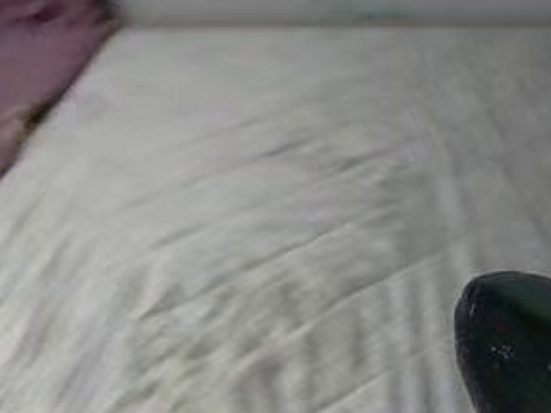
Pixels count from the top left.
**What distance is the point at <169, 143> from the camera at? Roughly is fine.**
102 cm.

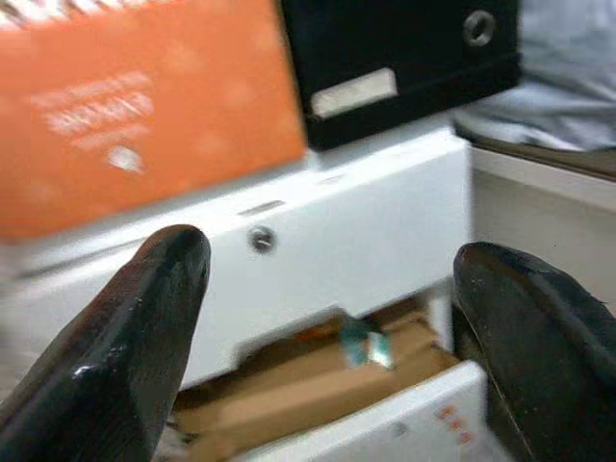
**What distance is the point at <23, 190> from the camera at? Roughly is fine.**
28 cm.

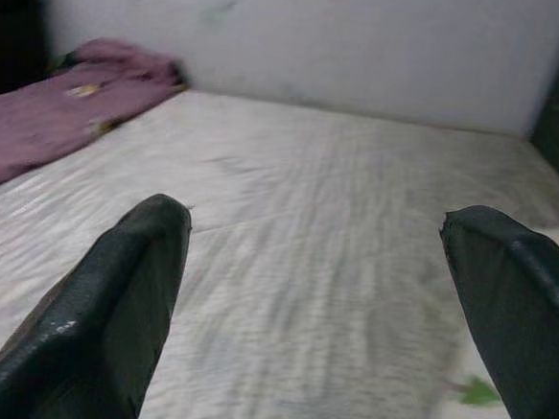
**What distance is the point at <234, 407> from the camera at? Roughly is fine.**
47 cm.

